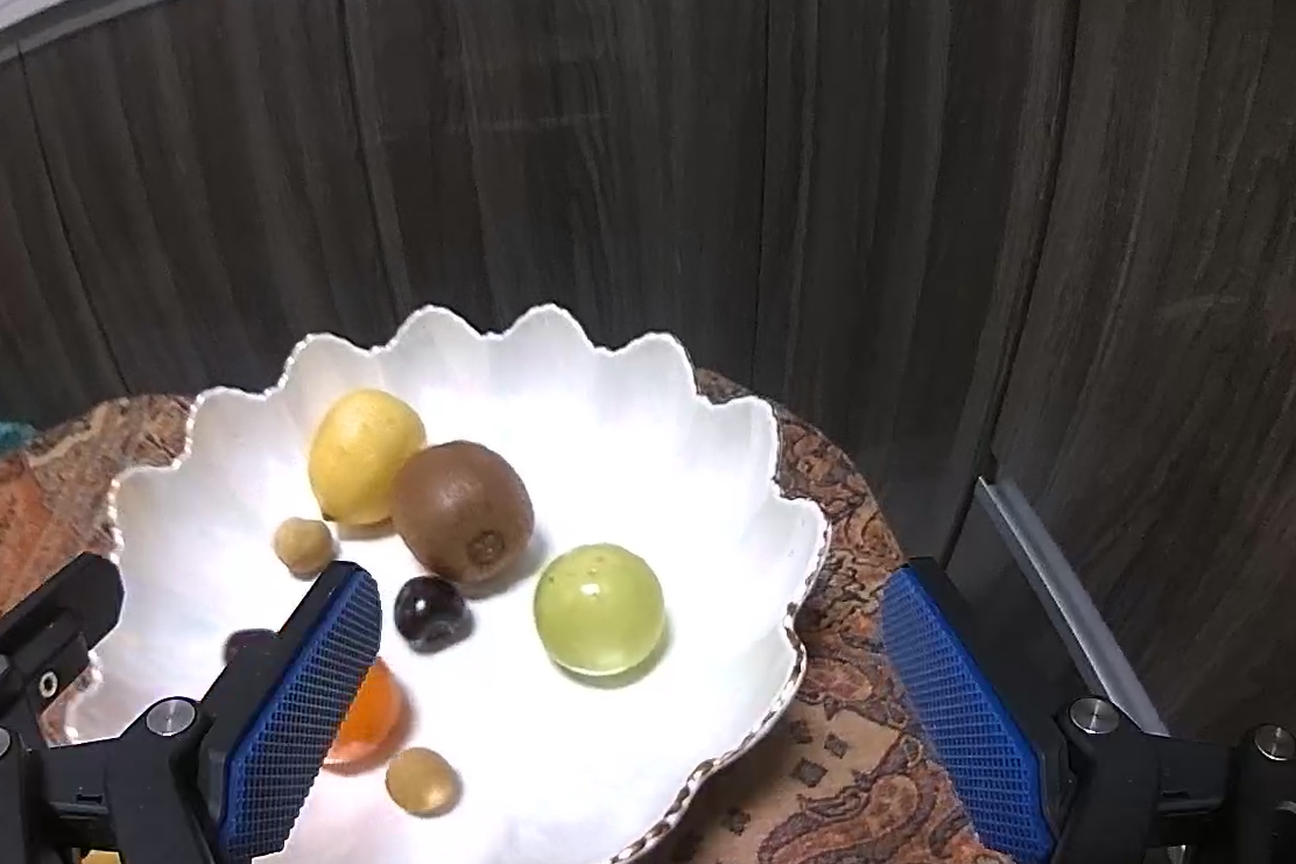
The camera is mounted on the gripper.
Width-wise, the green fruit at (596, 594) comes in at 0.04 m.
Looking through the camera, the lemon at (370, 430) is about 0.29 m away.
